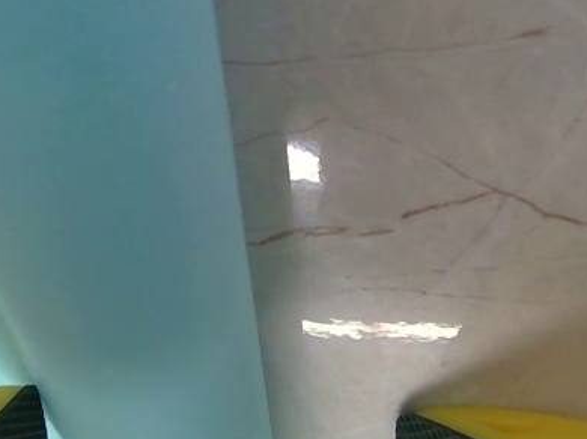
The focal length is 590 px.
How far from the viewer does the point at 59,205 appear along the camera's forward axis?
0.073 metres

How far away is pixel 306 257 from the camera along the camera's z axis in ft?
0.246

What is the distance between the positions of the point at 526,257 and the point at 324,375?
3.4 centimetres

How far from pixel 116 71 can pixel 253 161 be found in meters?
0.018

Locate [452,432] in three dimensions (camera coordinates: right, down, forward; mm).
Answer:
(21, 29, 84)

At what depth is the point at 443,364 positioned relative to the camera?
0.083 meters

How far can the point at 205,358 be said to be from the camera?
8.6cm

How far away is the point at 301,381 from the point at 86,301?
0.034m

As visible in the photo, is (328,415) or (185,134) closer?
(185,134)

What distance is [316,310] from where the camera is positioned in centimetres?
8.1

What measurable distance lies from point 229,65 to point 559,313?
49 mm

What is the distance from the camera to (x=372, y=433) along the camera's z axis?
0.314 feet

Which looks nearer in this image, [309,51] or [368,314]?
[309,51]

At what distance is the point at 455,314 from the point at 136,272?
4.1 centimetres

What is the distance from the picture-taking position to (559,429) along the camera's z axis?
7.8cm

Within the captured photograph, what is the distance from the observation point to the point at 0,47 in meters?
0.061

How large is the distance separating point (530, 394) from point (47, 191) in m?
0.069

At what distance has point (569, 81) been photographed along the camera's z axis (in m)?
0.057

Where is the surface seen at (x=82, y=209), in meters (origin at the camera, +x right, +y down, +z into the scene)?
(-0.027, -0.001, 0.072)

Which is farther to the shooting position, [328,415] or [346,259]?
[328,415]

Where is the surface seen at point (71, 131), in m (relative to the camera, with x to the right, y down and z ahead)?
(-0.026, -0.010, 0.066)
